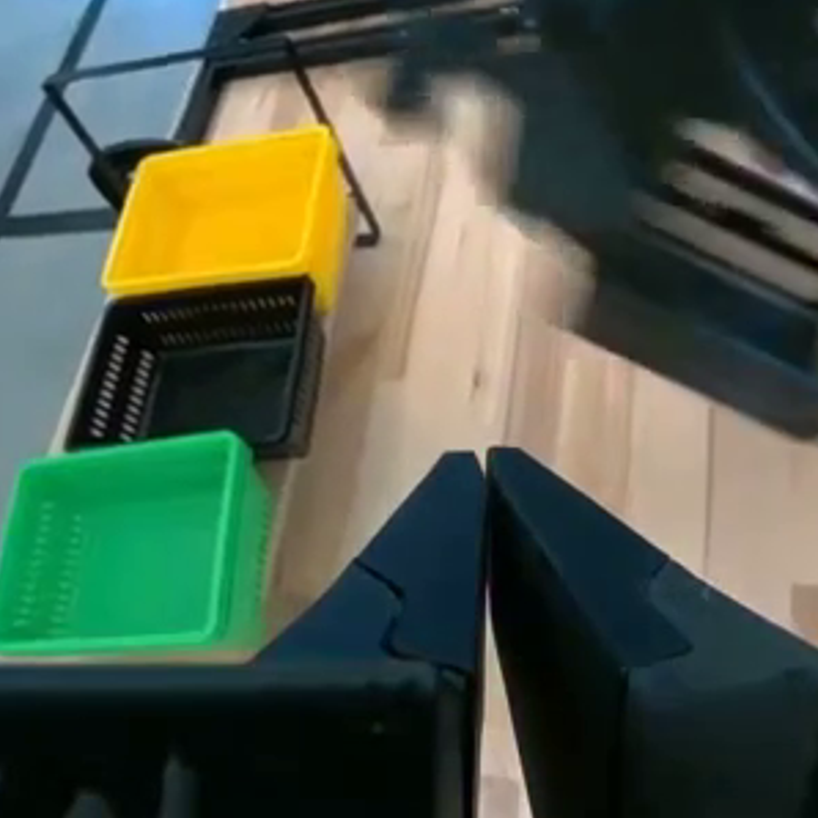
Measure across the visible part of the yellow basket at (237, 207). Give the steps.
Physical size ≈ 16.1 cm
Opposite edges: (125, 204), (346, 221)
Size in pixels = √((346 − 125)² + (221 − 204)²) = 222 px
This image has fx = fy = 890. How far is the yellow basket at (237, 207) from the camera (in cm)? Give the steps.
Distance = focal length × physical size ÷ size in pixels = 890 × 16.1 ÷ 222 = 64.5 cm
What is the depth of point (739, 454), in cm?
50.7
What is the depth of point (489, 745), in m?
0.480
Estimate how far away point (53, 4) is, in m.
2.836
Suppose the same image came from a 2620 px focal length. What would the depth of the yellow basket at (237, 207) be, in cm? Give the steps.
Distance = focal length × physical size ÷ size in pixels = 2620 × 16.1 ÷ 222 = 190.0 cm
